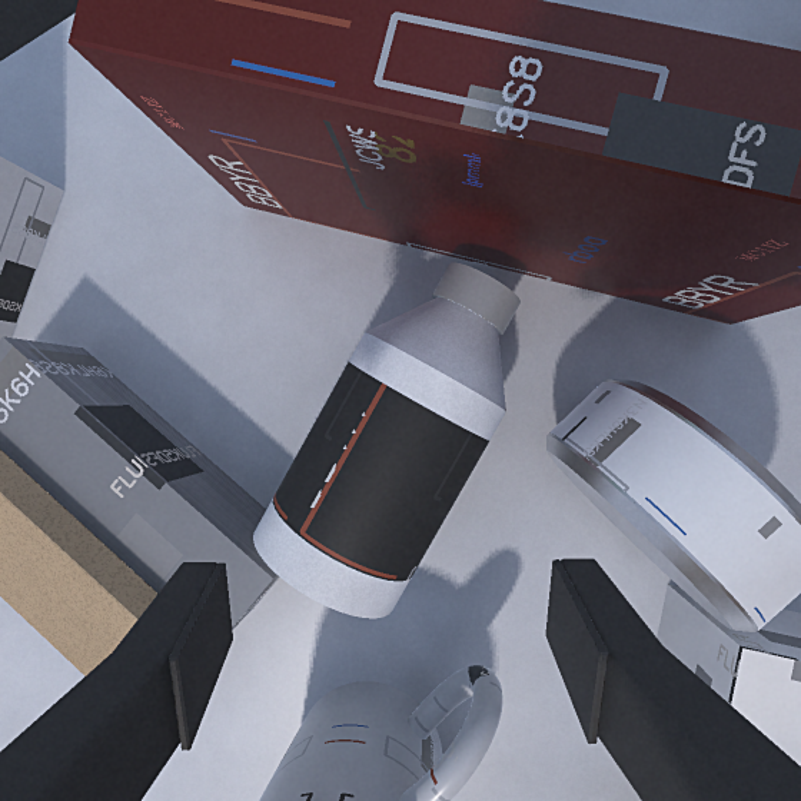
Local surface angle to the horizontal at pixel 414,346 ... 39 deg
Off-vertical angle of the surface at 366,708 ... 3 deg
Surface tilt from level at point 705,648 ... 90 deg
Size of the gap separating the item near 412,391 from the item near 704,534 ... 0.7 inches
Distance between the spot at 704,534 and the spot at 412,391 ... 3.5 inches
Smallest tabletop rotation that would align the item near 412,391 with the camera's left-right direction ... 61 deg
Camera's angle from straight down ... 5 deg
